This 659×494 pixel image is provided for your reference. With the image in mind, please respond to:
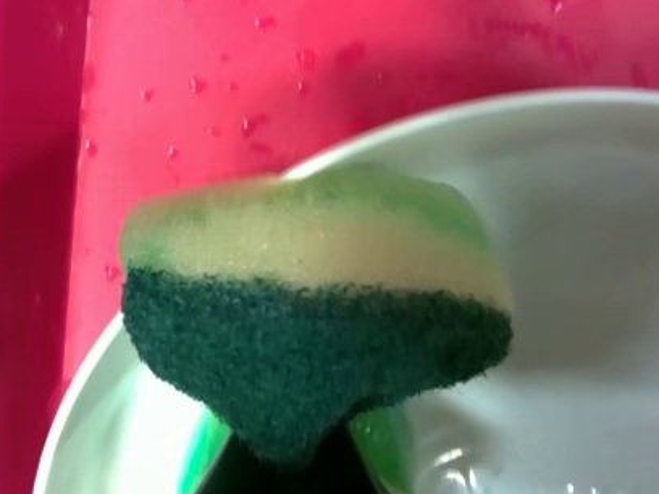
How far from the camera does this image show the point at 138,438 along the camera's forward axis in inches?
4.33

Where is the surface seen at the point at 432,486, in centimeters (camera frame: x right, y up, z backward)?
(2.4, -5.7, -12.6)

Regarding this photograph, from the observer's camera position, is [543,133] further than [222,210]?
Yes

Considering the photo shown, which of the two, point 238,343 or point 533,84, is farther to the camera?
point 533,84

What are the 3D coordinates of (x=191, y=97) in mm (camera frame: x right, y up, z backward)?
(-25, 27, -94)

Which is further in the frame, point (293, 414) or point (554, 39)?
point (554, 39)

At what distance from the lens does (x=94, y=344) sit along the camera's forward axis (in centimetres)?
10.6

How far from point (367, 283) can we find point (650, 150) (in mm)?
66

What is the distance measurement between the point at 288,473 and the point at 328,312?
2.5 centimetres

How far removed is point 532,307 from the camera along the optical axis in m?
0.114

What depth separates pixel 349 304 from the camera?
0.239 ft

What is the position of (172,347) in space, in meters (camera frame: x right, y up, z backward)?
(-0.022, -0.014, -0.073)

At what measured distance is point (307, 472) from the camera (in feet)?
0.249

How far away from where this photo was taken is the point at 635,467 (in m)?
0.132

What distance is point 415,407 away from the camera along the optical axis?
117 mm

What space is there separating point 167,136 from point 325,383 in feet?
0.176

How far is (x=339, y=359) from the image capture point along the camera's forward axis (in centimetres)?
7.4

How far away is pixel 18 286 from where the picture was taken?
0.093 meters

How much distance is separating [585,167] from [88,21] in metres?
0.095

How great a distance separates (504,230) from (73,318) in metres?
0.089

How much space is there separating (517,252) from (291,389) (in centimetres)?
5.9
